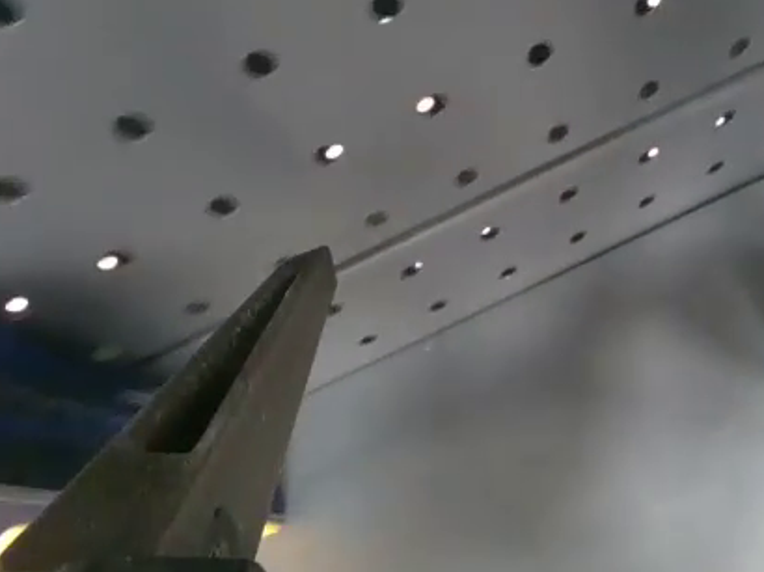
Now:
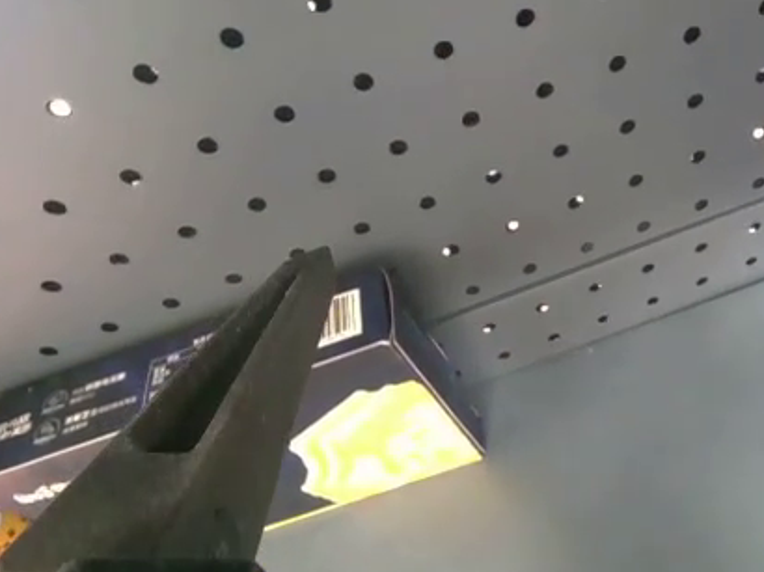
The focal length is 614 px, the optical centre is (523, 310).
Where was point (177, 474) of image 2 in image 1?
on the gripper
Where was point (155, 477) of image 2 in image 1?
on the gripper
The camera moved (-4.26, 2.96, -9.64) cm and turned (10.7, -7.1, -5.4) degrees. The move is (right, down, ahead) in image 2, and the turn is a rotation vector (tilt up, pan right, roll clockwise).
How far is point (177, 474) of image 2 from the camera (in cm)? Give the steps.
Same point in image 1: it moves with the camera, so can't triangulate
Estimated depth ≈ 7.5 cm
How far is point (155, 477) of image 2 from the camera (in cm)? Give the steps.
Same point in image 1: it moves with the camera, so can't triangulate
Estimated depth ≈ 7.4 cm
